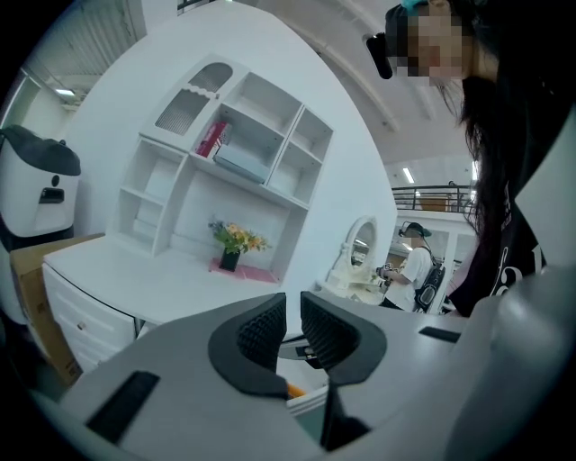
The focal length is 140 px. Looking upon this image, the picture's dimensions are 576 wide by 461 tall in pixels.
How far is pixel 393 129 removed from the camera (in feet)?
11.30

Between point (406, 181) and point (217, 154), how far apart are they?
6667 millimetres

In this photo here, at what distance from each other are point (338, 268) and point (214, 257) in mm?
1157

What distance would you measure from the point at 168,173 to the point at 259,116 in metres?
0.74

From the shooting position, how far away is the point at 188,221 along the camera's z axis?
0.72 meters

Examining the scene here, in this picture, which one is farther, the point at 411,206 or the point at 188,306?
the point at 411,206

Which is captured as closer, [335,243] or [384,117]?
[335,243]

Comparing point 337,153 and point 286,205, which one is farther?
point 337,153

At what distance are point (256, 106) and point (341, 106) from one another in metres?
1.01

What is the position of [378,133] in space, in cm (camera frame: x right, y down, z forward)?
(321.3, -344.8, 381.6)

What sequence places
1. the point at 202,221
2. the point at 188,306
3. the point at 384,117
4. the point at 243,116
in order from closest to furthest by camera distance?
1. the point at 188,306
2. the point at 243,116
3. the point at 202,221
4. the point at 384,117

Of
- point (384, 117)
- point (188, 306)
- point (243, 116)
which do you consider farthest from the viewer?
point (384, 117)

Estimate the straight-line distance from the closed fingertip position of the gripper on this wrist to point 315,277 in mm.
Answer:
1253

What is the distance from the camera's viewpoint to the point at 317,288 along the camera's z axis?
50.66 inches

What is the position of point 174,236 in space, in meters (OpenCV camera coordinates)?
(-0.705, 0.047, 0.683)

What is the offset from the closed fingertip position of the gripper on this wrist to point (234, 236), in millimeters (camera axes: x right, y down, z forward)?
(-276, -16, 521)

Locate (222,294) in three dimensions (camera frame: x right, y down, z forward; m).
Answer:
(-0.275, 0.273, 0.494)

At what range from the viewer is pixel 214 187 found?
774 mm

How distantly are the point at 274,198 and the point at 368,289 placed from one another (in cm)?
160.7

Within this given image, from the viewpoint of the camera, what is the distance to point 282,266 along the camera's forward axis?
864 millimetres

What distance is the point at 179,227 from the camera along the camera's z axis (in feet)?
2.30

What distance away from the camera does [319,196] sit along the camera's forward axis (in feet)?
3.72

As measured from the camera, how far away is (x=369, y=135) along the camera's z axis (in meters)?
1.43

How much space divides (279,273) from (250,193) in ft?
1.86

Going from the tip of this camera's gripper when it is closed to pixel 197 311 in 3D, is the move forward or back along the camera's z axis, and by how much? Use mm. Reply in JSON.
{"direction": "forward", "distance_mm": 232}

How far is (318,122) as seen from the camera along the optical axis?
817mm

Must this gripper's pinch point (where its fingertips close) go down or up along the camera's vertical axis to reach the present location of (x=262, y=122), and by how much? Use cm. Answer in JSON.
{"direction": "up", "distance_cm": 63.1}
